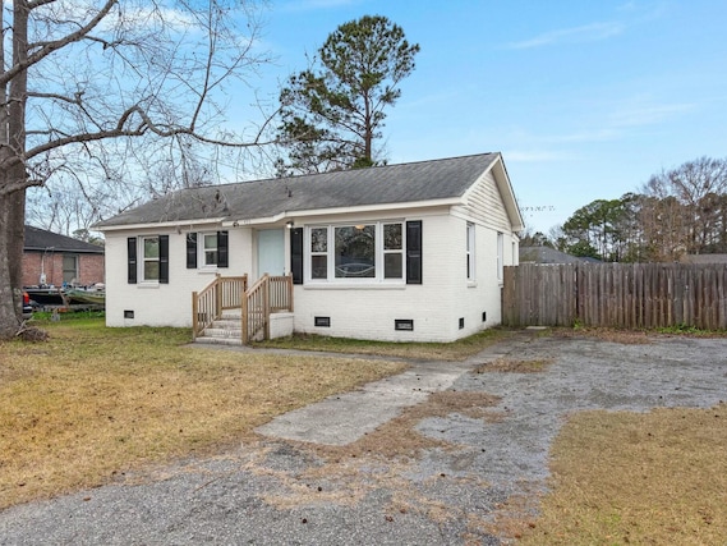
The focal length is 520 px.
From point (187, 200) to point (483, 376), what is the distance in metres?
8.87

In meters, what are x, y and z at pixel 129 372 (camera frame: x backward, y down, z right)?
(-7.89, 1.53, -3.59)

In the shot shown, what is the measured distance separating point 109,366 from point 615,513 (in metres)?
7.77

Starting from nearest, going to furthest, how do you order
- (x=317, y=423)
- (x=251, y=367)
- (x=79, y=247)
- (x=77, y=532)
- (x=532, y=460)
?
(x=77, y=532) → (x=532, y=460) → (x=317, y=423) → (x=251, y=367) → (x=79, y=247)

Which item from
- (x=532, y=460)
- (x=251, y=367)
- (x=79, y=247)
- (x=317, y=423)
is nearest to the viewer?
(x=532, y=460)

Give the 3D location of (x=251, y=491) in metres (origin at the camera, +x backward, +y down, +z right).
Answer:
(-3.53, 1.49, -0.77)

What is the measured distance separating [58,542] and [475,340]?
979 centimetres

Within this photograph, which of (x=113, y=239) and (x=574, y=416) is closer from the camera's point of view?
(x=574, y=416)

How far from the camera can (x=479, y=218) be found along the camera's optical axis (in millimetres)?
13049

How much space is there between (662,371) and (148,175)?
9.08 metres

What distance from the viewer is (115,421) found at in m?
5.34

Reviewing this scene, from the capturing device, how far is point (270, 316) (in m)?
11.7

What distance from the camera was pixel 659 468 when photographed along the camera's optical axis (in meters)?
3.86

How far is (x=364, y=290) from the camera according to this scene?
1173 cm

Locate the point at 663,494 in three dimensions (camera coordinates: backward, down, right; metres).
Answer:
(-3.40, 1.44, 1.95)

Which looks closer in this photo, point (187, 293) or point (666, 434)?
point (666, 434)

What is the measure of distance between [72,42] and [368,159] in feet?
50.1

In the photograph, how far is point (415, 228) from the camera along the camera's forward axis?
11270 millimetres

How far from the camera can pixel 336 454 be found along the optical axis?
430 cm

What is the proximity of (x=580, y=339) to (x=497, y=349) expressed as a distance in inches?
103

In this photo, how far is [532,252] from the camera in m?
33.3

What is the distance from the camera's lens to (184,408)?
5812 millimetres

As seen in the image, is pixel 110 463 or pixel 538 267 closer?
pixel 110 463
